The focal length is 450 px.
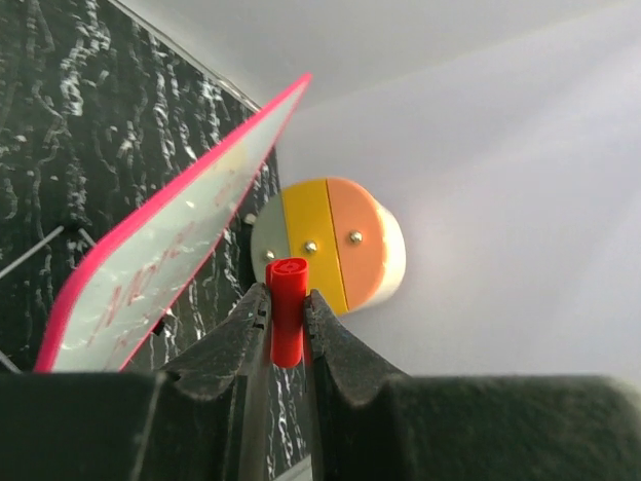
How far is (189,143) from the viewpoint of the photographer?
2.295 feet

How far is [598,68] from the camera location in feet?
2.616

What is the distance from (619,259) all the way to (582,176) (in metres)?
0.151

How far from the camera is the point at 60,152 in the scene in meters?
0.463

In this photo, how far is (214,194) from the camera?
13.25 inches

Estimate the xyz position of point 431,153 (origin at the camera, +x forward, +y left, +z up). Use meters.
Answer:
(0.902, -0.221, 0.173)

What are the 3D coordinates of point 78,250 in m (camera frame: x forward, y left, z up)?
(0.460, 0.260, -0.010)

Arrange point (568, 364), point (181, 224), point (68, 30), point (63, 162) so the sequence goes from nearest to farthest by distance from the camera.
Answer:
point (181, 224) → point (63, 162) → point (68, 30) → point (568, 364)

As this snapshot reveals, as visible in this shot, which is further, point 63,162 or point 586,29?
point 586,29

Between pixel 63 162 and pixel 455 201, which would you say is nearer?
pixel 63 162

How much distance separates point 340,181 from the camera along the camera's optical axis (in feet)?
2.380

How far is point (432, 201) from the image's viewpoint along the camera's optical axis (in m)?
0.886

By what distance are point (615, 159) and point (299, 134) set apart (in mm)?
616

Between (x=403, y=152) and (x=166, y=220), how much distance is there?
2.473ft

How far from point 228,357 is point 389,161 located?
88.5cm

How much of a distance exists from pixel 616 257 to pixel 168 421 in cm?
85.7

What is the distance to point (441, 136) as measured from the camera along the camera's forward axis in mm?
899

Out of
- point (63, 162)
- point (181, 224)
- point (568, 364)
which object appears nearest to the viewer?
point (181, 224)

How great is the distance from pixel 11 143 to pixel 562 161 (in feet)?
2.698

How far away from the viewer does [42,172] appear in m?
0.438

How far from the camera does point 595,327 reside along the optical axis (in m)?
0.742

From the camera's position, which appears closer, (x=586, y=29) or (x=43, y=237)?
(x=43, y=237)

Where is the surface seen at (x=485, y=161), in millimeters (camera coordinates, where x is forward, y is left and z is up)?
(856, -309, 148)
